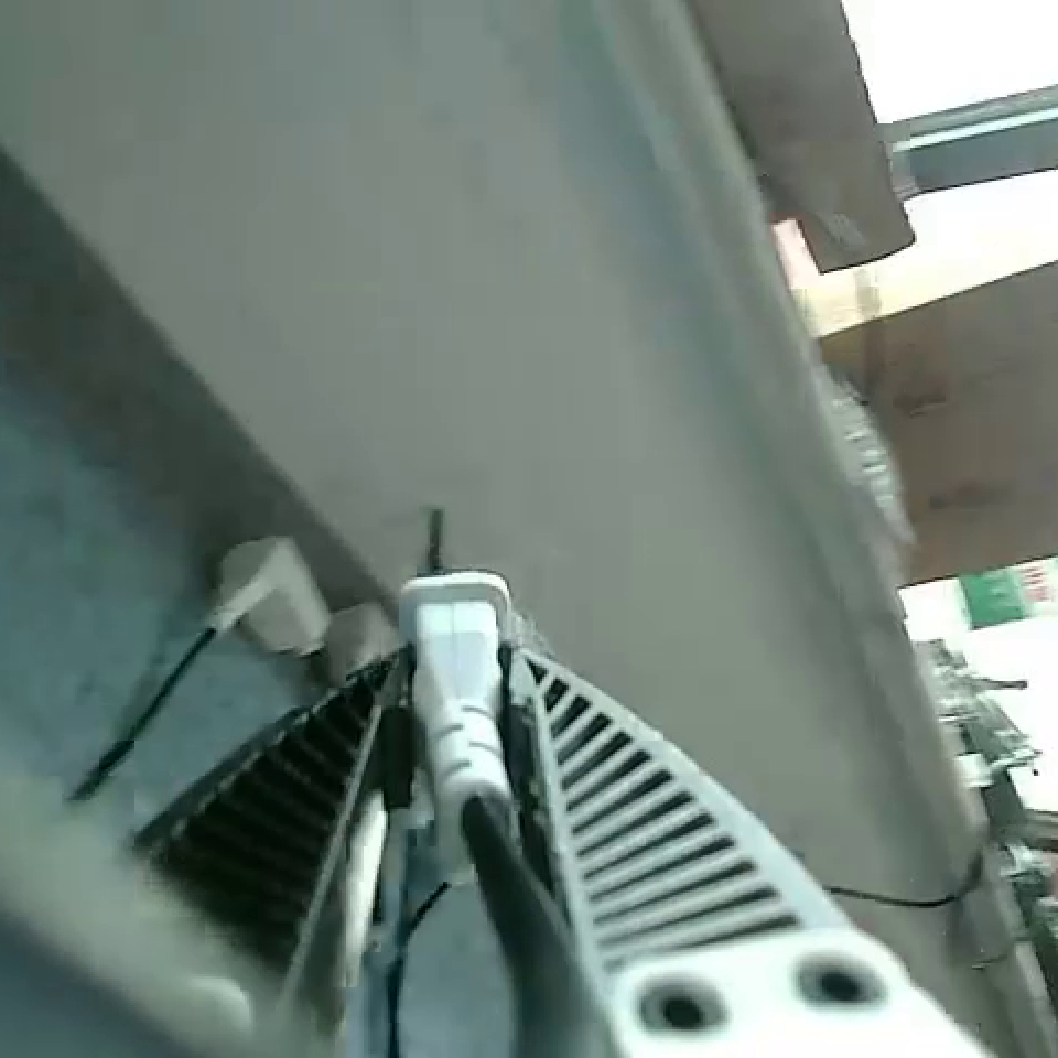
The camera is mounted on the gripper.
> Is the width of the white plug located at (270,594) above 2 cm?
Yes.
